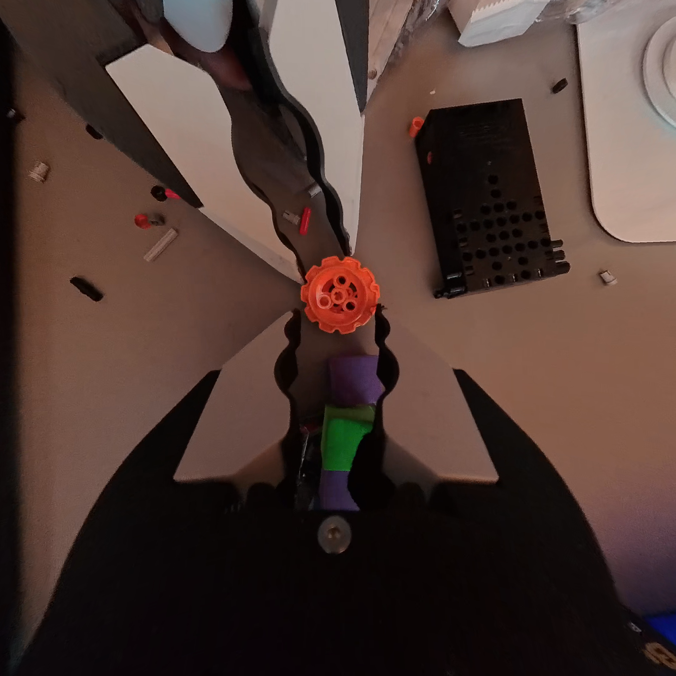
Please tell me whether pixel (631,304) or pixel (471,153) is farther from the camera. pixel (631,304)
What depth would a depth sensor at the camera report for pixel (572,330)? 189 millimetres
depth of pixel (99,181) 163 millimetres
